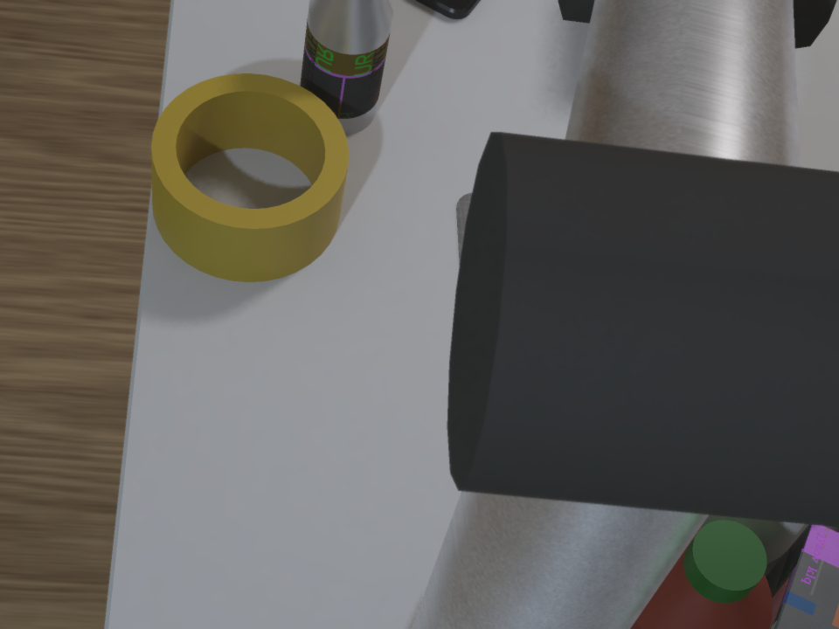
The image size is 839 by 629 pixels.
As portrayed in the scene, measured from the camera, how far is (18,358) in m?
1.667

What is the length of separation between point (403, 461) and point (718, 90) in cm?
47.5

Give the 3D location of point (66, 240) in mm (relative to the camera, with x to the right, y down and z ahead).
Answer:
(-394, -83, 1755)

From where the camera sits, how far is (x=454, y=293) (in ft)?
2.719

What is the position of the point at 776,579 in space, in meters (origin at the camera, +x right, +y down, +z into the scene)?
(0.166, 0.123, 0.730)

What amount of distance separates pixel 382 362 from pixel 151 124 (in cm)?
112.7

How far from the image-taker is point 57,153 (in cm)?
181.7

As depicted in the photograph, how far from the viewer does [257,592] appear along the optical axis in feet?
2.378

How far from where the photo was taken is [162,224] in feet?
2.666

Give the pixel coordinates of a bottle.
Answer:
[714,584]

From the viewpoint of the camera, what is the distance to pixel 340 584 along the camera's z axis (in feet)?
2.404

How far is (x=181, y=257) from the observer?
816 mm

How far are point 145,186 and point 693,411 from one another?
5.245 ft

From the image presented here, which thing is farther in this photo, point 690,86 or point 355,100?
point 355,100

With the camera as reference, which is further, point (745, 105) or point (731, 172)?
point (745, 105)

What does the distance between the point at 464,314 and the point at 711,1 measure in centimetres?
10.4

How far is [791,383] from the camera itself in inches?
10.20

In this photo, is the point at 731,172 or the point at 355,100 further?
the point at 355,100
